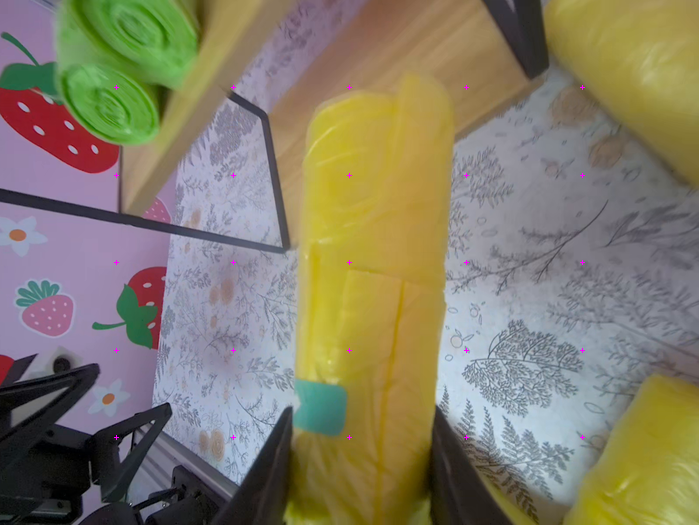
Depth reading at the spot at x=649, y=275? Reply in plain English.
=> It's 6.6 inches away.
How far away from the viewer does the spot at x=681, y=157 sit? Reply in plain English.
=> 5.8 inches or so.
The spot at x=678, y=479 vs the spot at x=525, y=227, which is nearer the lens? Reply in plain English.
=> The spot at x=678, y=479, by the look of it.
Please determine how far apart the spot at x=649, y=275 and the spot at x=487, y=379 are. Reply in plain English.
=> Around 4.5 inches, point to point.
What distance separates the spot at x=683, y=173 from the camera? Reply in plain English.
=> Looks like 6.0 inches.
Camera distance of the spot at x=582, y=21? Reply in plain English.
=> It's roughly 6.6 inches from the lens.
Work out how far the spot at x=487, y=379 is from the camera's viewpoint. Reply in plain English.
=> It's roughly 8.5 inches from the lens.
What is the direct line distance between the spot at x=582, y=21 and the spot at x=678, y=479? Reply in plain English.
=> About 8.9 inches.
